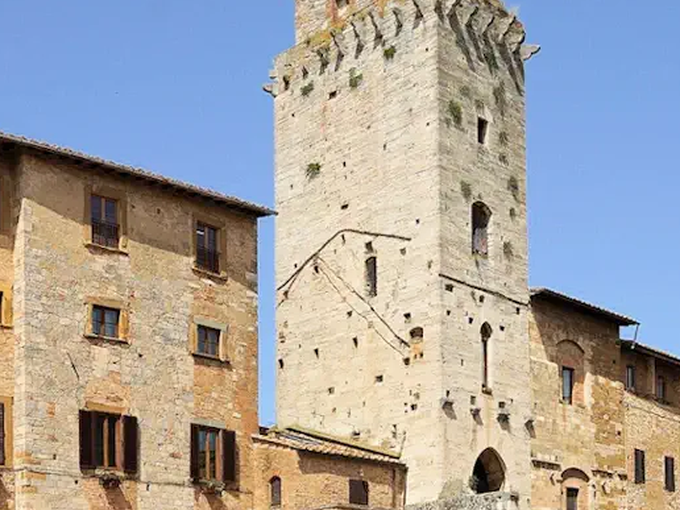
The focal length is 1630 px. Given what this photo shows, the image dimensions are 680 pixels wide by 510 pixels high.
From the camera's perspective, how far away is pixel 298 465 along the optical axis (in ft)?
131

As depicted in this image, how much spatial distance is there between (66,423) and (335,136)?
1700 centimetres

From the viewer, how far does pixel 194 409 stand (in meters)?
39.1

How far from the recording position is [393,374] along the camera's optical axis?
4629 centimetres

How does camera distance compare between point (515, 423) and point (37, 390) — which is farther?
point (515, 423)

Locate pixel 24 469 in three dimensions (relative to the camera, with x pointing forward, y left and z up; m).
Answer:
(35.12, 6.73, -4.59)

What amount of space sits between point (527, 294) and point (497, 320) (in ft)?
5.96

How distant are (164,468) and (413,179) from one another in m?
13.3

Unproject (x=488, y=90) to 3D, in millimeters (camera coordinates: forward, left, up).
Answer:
(49875, -4537, 5040)

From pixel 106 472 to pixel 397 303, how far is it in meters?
12.8

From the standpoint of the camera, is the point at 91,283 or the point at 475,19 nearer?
the point at 91,283

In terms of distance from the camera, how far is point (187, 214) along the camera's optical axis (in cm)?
3996

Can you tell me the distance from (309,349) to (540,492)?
8.30 meters

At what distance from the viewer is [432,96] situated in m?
47.4

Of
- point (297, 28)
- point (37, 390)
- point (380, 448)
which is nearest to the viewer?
point (37, 390)

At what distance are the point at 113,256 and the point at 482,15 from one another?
16828 millimetres

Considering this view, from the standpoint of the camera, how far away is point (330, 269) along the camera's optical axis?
49.0 meters

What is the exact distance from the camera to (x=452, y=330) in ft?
152

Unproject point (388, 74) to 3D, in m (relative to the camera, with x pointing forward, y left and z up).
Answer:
(48.87, -1.44, 5.40)

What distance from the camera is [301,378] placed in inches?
1920

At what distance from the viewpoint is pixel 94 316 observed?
37.3 metres

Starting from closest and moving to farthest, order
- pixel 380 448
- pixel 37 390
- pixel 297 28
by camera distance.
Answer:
pixel 37 390 → pixel 380 448 → pixel 297 28
